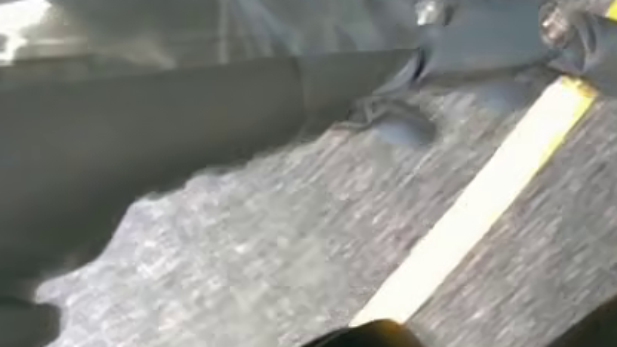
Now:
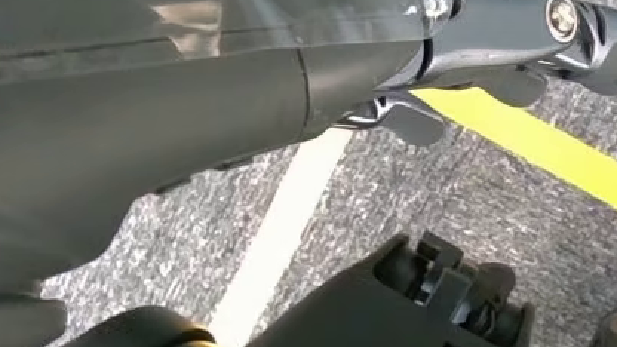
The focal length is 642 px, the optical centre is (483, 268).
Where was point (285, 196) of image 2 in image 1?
[497, 166]
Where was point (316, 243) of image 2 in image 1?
[520, 221]
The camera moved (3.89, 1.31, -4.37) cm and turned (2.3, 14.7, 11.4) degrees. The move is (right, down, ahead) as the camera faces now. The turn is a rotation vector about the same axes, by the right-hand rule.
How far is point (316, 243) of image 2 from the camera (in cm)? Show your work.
Same point in image 1: (520, 221)
Lens distortion: small
With the camera's turn undone = (520, 221) rotated by (-2.3, -14.7, -11.4) degrees = (347, 256)
Disparity in x = 347 − 316 = 31 px
Pixels from centre = 347 − 483 = -136 px
Depth = (focal length × move right − pixels from centre × move ahead) ÷ disparity = (642 × 3.89 − (-136) × (-4.37)) ÷ 31 = (2497.38 − 594.32) ÷ 31 = 1903.06 ÷ 31 = 61.4 cm
